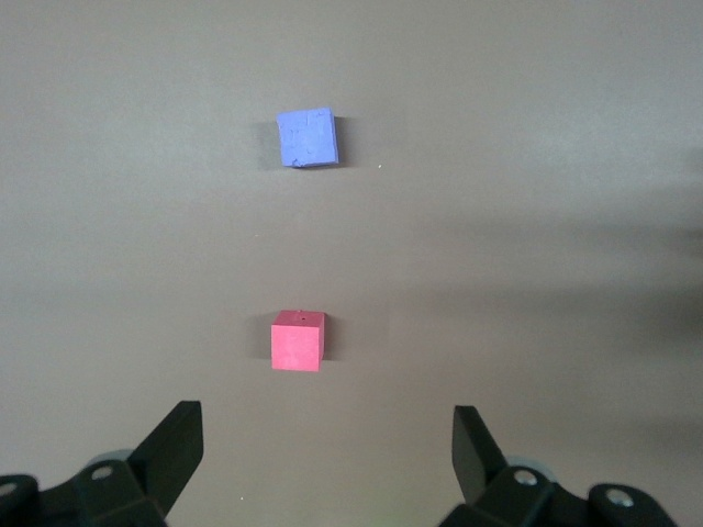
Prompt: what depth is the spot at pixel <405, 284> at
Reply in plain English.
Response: By my estimate, the spot at pixel <405, 284> is 568 millimeters from the camera.

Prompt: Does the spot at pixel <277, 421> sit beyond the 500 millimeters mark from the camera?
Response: yes

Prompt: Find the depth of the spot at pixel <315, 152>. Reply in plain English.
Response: In this image, the depth of the spot at pixel <315, 152> is roughly 481 millimeters.

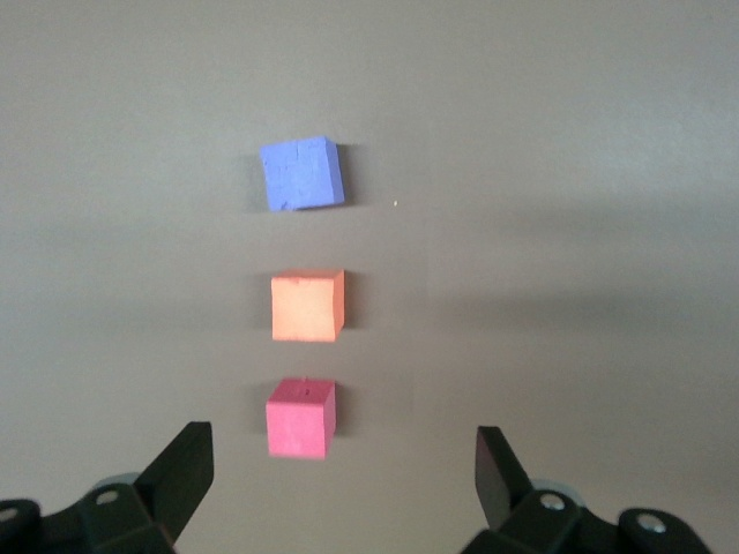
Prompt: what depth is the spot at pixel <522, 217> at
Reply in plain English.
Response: By my estimate, the spot at pixel <522, 217> is 443 millimeters from the camera.

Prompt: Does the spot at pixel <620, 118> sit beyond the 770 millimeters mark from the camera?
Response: no

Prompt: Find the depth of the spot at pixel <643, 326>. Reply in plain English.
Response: In this image, the depth of the spot at pixel <643, 326> is roughly 454 millimeters.

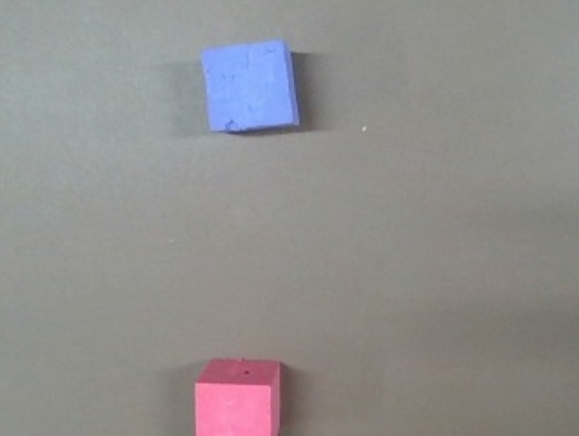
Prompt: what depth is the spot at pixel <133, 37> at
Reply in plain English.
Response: By my estimate, the spot at pixel <133, 37> is 577 millimeters from the camera.

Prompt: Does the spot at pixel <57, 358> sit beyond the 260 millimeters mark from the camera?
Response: yes

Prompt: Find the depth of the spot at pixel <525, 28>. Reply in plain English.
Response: In this image, the depth of the spot at pixel <525, 28> is roughly 546 millimeters.

